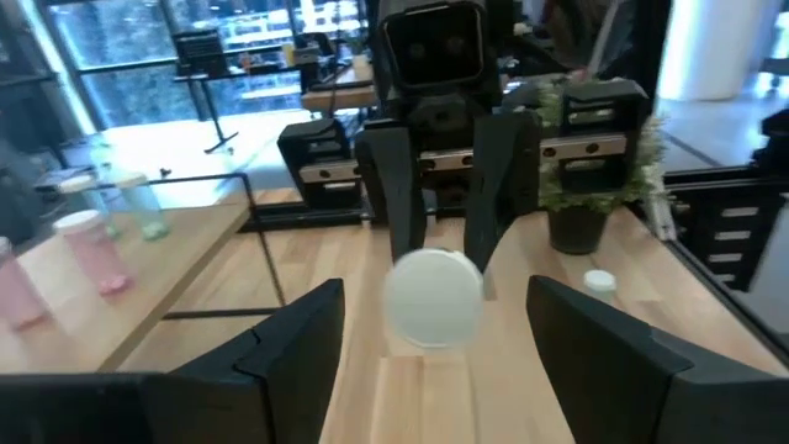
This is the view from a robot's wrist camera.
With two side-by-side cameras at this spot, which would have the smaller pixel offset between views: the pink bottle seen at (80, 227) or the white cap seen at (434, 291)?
the pink bottle

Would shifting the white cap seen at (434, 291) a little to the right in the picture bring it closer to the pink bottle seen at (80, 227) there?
no

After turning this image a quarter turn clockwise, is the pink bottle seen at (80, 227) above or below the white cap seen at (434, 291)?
above

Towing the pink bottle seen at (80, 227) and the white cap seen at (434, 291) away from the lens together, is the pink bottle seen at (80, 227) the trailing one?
no

